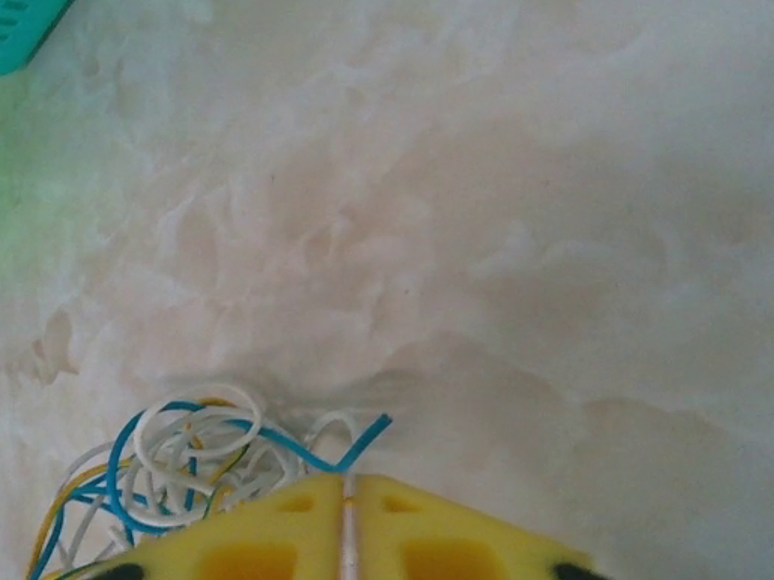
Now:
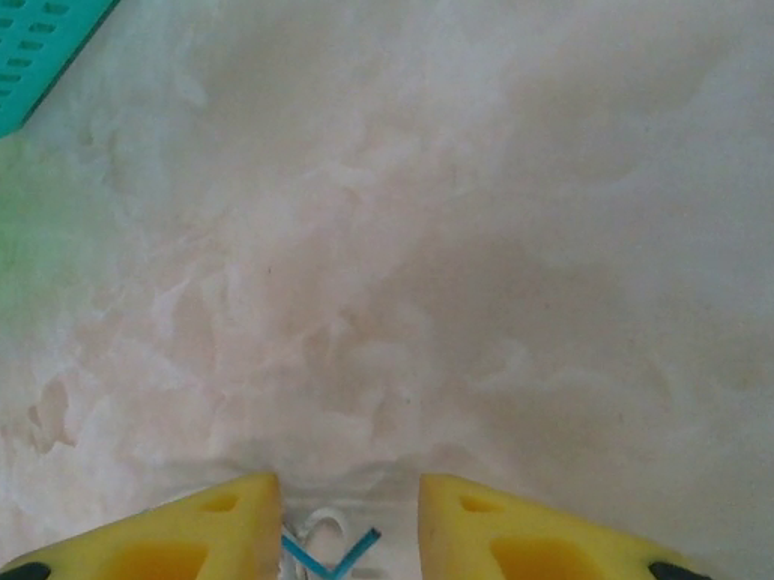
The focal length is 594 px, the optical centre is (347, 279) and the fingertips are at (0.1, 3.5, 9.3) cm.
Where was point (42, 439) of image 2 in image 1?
[46, 371]
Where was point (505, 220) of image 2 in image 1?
[507, 103]
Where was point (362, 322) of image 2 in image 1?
[364, 218]
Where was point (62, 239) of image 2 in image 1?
[67, 171]
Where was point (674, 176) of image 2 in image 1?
[675, 41]
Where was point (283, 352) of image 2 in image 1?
[284, 257]
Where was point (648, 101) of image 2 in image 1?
out of view
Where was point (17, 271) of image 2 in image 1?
[23, 208]
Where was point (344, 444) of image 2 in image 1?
[344, 341]
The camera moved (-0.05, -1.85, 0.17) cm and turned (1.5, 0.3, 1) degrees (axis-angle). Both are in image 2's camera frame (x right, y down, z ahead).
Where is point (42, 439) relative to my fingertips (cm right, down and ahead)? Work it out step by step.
In image 1: (46, 371)
Lens distortion: small
With the camera's turn undone = (46, 371) rotated by (-1.5, -0.3, -1) degrees = (43, 393)
Disparity in y = 393 − 439 = -46 px
Pixels from centre = 393 − 279 = 114 px
Depth = (focal length × move down − pixels from centre × move ahead) / disparity = (594 × (-1.85) − 114 × 0.17) / (-46) = (-1098.9 − 19.38) / (-46) = -1118.28 / (-46) = 24.3 cm
Right of the camera = (x − centre x) × depth / focal length = (42 − 347) × 24.3 / 594 = -12.5 cm
Down from the camera = (y − centre y) × depth / focal length = (439 − 279) × 24.3 / 594 = 6.5 cm
Offset = (right, down, depth) − fingertips = (-12.5, 6.5, 24.3) − (0.1, 3.5, 9.3) = (-12.6, 3.0, 15.0) cm
Would closing now pinch that exact spot? no
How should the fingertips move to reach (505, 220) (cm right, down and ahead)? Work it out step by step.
In image 1: (507, 103)
Lens distortion: small
With the camera's turn undone = (507, 103) rotated by (-1.5, -0.3, -1) degrees = (500, 117)
Disparity in y = 117 − 220 = -103 px
Pixels from centre = 117 − 279 = -162 px
Depth = (focal length × move down − pixels from centre × move ahead) / disparity = (594 × (-1.85) − (-162) × 0.17) / (-103) = (-1098.9 − (-27.54)) / (-103) = -1071.36 / (-103) = 10.4 cm
Right of the camera = (x − centre x) × depth / focal length = (505 − 347) × 10.4 / 594 = 2.8 cm
Down from the camera = (y − centre y) × depth / focal length = (220 − 279) × 10.4 / 594 = -1.0 cm
Offset = (right, down, depth) − fingertips = (2.8, -1.0, 10.4) − (0.1, 3.5, 9.3) = (2.7, -4.5, 1.1) cm
Would closing now pinch that exact spot? no
